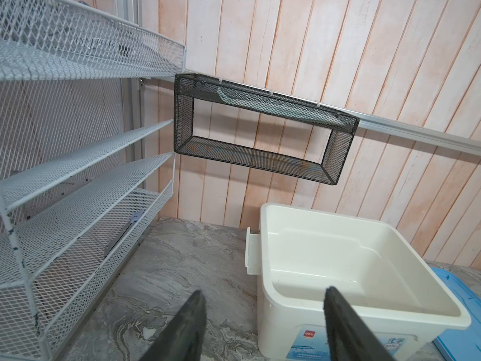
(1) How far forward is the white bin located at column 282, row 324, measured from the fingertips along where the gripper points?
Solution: Close to 12.5 centimeters.
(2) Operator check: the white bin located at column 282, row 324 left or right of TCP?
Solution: The answer is right.
